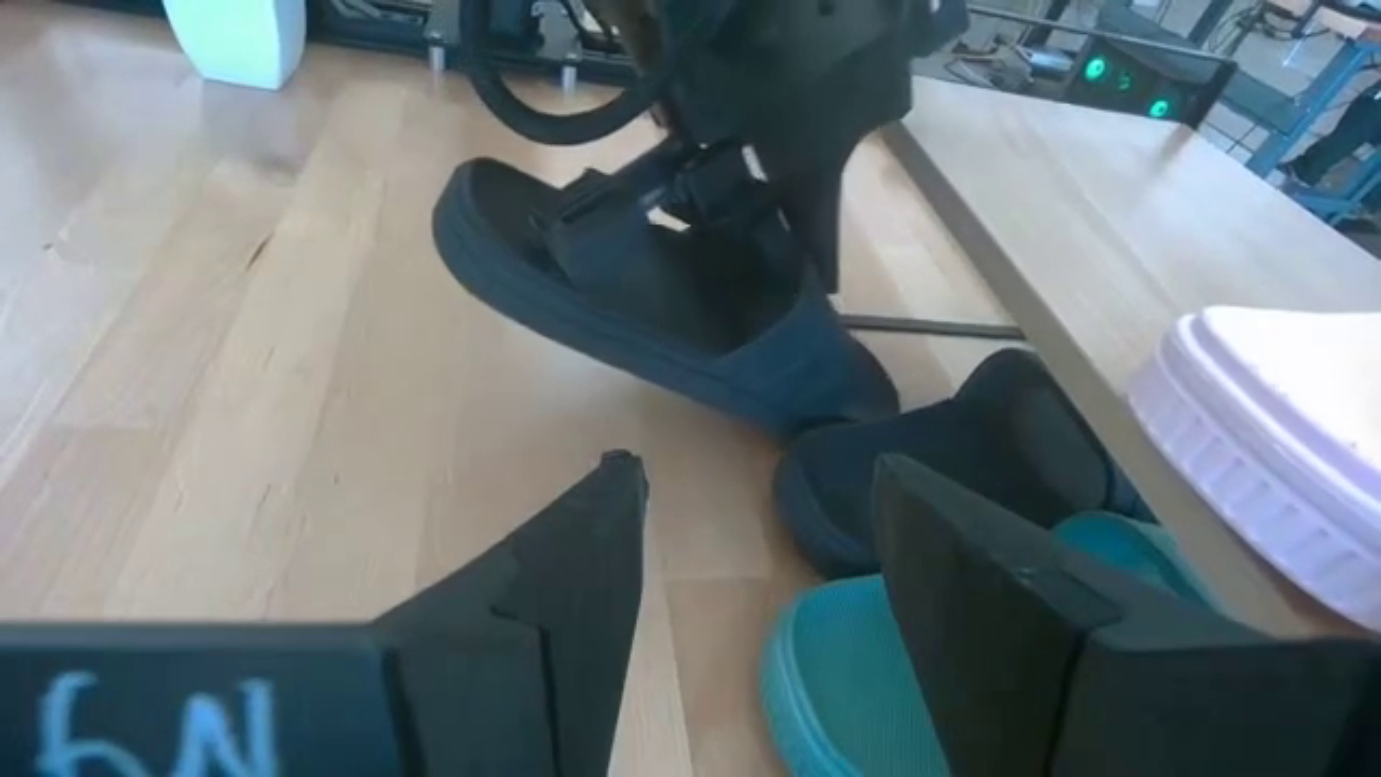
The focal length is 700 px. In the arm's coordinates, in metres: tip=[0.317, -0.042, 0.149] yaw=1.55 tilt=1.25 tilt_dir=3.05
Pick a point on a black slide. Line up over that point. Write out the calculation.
Black slide: at (646, 292)
Spot straight below the gripper: below the picture
Offset right in the picture ≈ -0.017 m
Offset up in the picture ≈ 0.138 m
Picture right, in the arm's axes = (cos(yaw), sin(yaw)) = (cos(1.55), sin(1.55)) = (0.021, 1.000)
Picture up, in the arm's axes = (-sin(yaw), cos(yaw)) = (-1.000, 0.021)
Move = offset right × picture right + offset up × picture up = -0.017 × (0.021, 1.000) + 0.138 × (-1.000, 0.021) = (-0.138, -0.014) m
Target = tip + move = (0.317, -0.042) + (-0.138, -0.014) = (0.179, -0.056) m
Distance to move = √((-0.138)² + (-0.014)²) = 0.139 m
Lined up before moving (within 0.02 m)? 0.139 ≥ 0.02, so no
